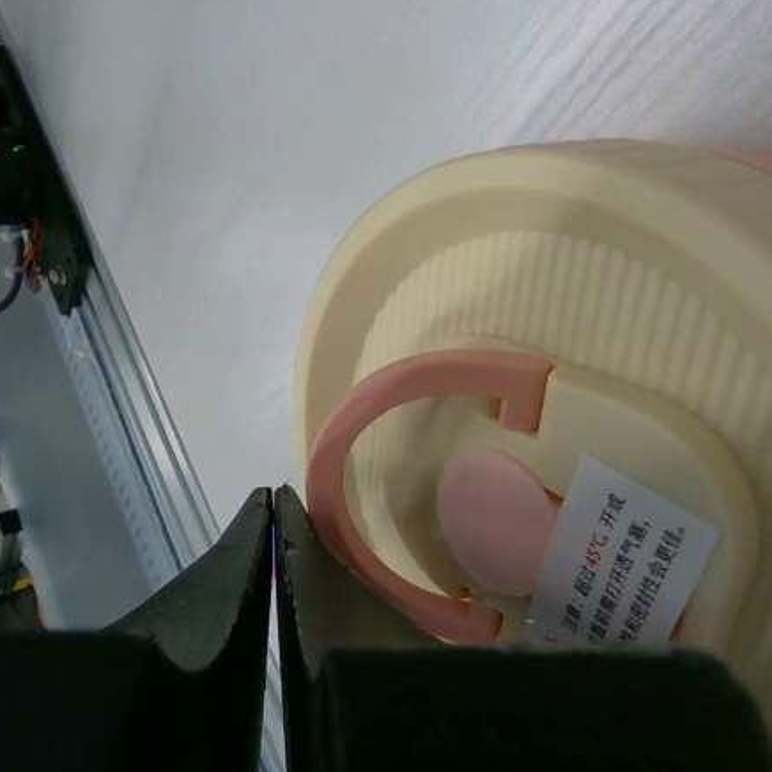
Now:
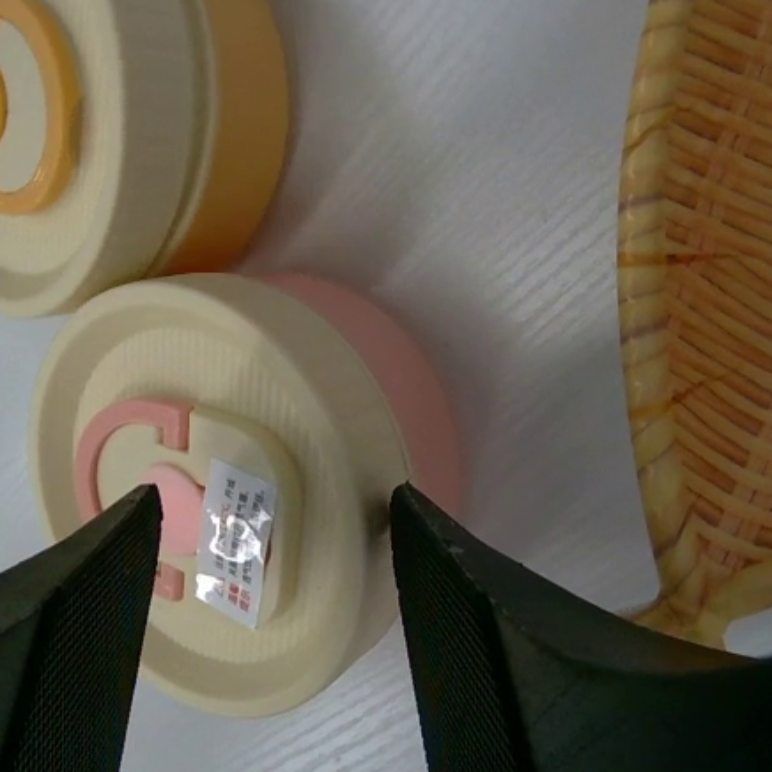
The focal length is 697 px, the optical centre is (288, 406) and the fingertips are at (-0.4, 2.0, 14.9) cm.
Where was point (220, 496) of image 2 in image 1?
[592, 519]
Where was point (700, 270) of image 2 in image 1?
out of view
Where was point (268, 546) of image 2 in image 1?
[678, 620]
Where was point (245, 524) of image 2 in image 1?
[634, 576]
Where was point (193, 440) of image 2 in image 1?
[551, 420]
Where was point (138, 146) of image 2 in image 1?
out of view
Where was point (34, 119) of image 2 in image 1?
out of view
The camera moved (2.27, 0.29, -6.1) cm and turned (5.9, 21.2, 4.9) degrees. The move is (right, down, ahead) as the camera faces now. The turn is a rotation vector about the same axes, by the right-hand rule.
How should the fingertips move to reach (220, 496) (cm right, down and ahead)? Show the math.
In image 1: (592, 519)
Lens distortion: small
With the camera's turn undone = (592, 519) rotated by (-5.9, -21.2, -4.9) degrees = (331, 567)
Parallax in x = 331 − 220 = 111 px
Pixels from centre = 331 − 288 = 43 px
Depth = (focal length × move right − pixels from centre × move ahead) / parallax = (697 × 2.27 − 43 × (-6.1)) / 111 = (1582.19 − (-262.3)) / 111 = 1844.49 / 111 = 16.6 cm
Right of the camera = (x − centre x) × depth / focal length = (220 − 288) × 16.6 / 697 = -1.6 cm
Down from the camera = (y − centre y) × depth / focal length = (496 − 406) × 16.6 / 697 = 2.1 cm
From the fingertips = (right, down, depth) − fingertips = (-1.6, 2.1, 16.6) − (-0.4, 2.0, 14.9) = (-1.2, 0.1, 1.7) cm
Between the fingers? maybe
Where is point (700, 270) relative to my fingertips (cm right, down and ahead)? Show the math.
In image 1: out of view, so can't triangulate
Estimated depth ≈ 13.3 cm
Right of the camera = (x − centre x) × depth / focal length = (700 − 288) × 13.3 / 697 = 7.9 cm
Down from the camera = (y − centre y) × depth / focal length = (270 − 406) × 13.3 / 697 = -2.6 cm
From the fingertips = (right, down, depth) − fingertips = (7.9, -2.6, 13.3) − (-0.4, 2.0, 14.9) = (8.3, -4.6, -1.6) cm
Between the fingers? no
